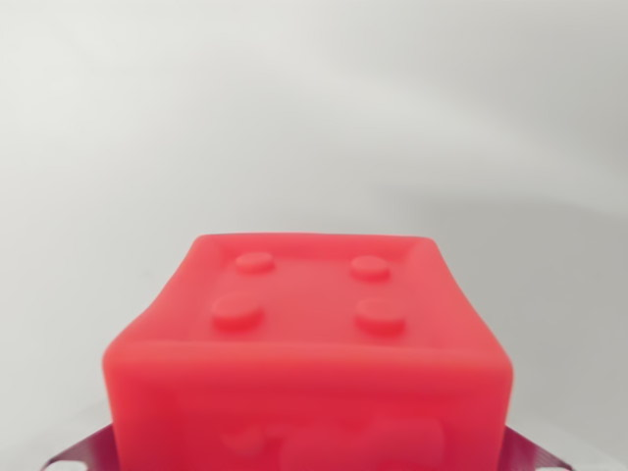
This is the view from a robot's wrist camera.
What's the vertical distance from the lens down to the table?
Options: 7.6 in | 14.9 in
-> 7.6 in
